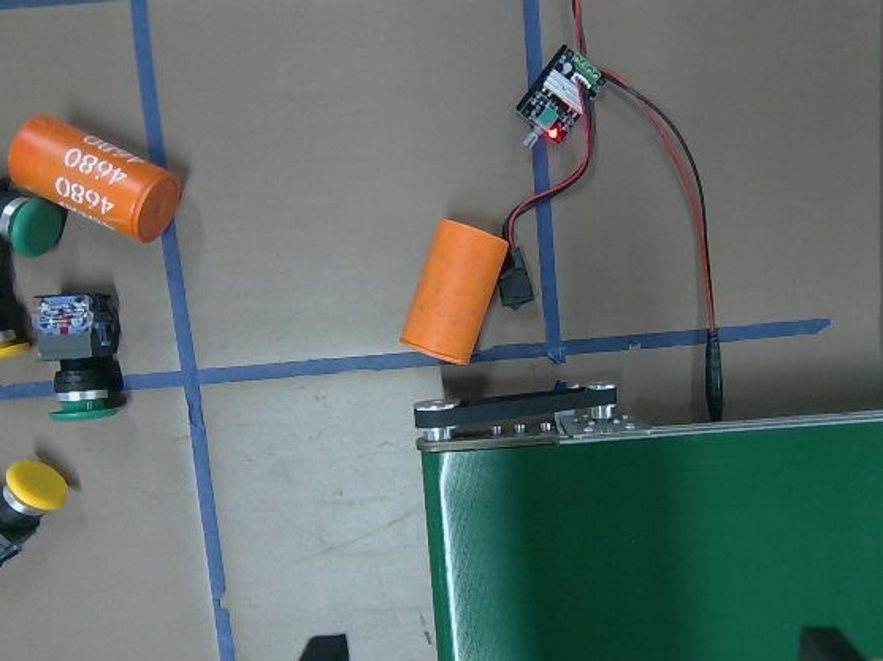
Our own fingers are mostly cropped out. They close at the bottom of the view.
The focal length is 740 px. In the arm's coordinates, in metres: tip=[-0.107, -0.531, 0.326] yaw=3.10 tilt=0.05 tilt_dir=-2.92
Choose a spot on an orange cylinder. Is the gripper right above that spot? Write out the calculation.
Orange cylinder: pixel (65, 165)
Going straight down, the gripper lands at: (514, 438)
Offset right in the image: about -0.252 m
Offset up in the image: about 0.161 m
Image right, in the arm's axes = (cos(yaw), sin(yaw)) = (cos(3.10), sin(3.10)) = (-0.999, 0.042)
Image up, in the arm's axes = (-sin(yaw), cos(yaw)) = (-0.042, -0.999)
Move = offset right * image right + offset up * image up = -0.252 * (-0.999, 0.042) + 0.161 * (-0.042, -0.999) = (0.245, -0.171) m
New position = tip + move = (-0.107, -0.531) + (0.245, -0.171) = (0.138, -0.702) m
Distance to move = sqrt(0.245^2 + (-0.171)^2) = 0.299 m
Lined up (within 0.02 m)? 0.299 >= 0.02, so no
